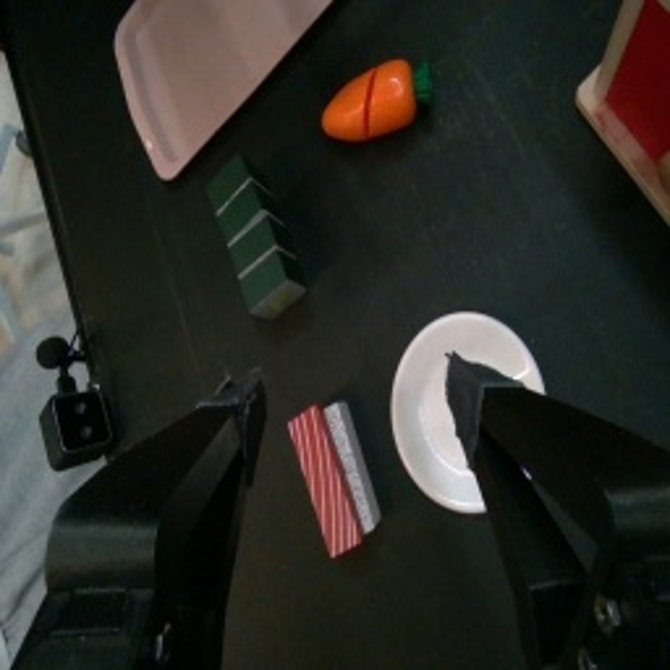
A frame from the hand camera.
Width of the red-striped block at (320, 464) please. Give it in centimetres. 2.6
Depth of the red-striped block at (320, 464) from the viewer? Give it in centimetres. 29.0
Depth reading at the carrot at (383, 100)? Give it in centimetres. 28.2
